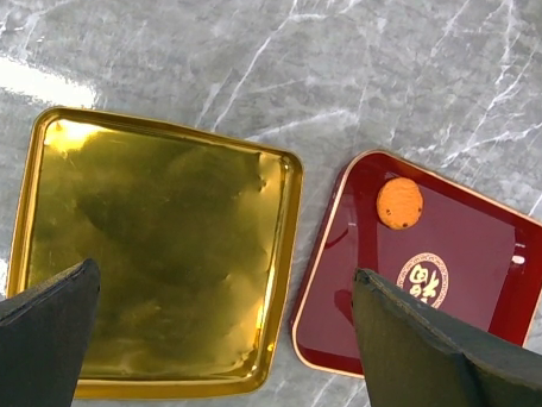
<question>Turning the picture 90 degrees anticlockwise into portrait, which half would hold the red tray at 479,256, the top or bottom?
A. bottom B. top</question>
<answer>B</answer>
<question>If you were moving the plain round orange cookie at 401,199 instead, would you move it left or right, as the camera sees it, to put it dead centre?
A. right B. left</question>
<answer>B</answer>
